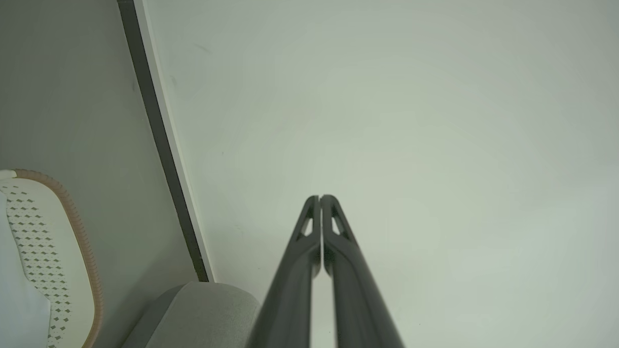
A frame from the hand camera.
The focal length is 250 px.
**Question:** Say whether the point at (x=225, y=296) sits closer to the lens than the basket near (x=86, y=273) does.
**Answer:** no

